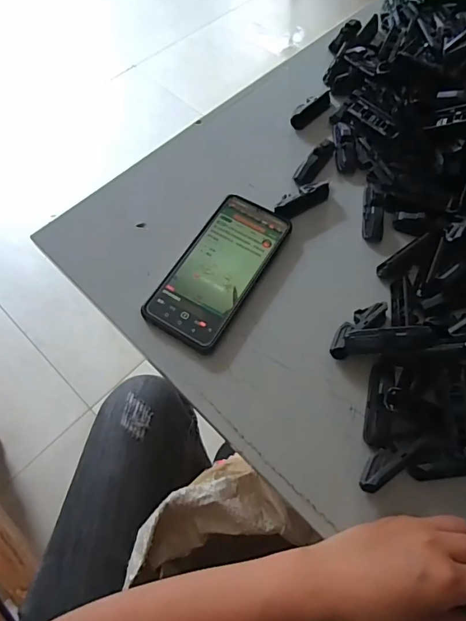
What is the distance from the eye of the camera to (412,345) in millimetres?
368

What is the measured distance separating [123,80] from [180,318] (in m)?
1.27

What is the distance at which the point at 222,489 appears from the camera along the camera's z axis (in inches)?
15.71

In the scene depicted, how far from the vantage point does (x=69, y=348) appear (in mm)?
1008

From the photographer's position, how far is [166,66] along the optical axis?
1.43 metres

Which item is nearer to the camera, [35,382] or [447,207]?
[447,207]

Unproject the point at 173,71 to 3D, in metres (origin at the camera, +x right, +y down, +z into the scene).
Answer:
(-0.204, -0.818, 1.414)

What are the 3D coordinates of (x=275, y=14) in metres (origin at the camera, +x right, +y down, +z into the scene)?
(0.168, -1.174, 1.632)

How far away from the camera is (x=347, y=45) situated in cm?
56.6

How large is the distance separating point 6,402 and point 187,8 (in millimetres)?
1569

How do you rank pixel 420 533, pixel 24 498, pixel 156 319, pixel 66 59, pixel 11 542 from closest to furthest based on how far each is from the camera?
pixel 420 533 < pixel 156 319 < pixel 11 542 < pixel 24 498 < pixel 66 59

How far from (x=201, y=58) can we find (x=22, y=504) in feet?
4.75

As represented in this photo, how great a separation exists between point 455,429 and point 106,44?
1.61 metres

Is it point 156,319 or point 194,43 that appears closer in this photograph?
point 156,319

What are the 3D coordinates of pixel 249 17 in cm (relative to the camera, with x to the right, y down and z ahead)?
(6.4, -115.5, 161.8)

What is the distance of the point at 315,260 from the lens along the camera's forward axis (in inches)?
17.53

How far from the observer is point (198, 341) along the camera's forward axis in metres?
0.39

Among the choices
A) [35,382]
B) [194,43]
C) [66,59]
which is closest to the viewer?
[35,382]

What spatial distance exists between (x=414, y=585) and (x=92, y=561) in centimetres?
31.8

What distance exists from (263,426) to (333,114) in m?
0.40

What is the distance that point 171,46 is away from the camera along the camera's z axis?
1.49 metres

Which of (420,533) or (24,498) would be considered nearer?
(420,533)

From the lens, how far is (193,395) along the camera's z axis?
15.05 inches
